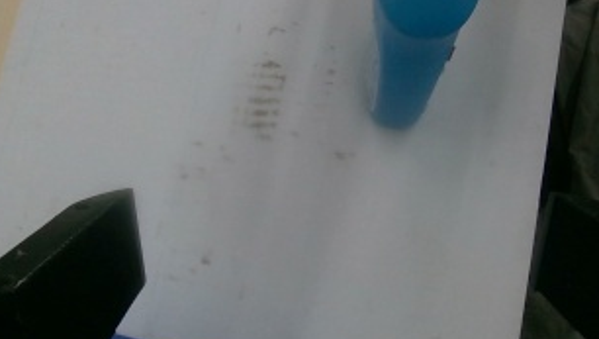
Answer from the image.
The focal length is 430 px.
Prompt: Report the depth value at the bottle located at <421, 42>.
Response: 22.1 centimetres.

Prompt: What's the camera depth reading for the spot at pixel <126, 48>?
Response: 40.5 centimetres.

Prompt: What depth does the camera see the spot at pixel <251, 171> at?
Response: 36.9 centimetres.

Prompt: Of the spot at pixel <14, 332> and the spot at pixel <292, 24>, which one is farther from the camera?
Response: The spot at pixel <292, 24>.

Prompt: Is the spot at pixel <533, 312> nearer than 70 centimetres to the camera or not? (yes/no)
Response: Yes.

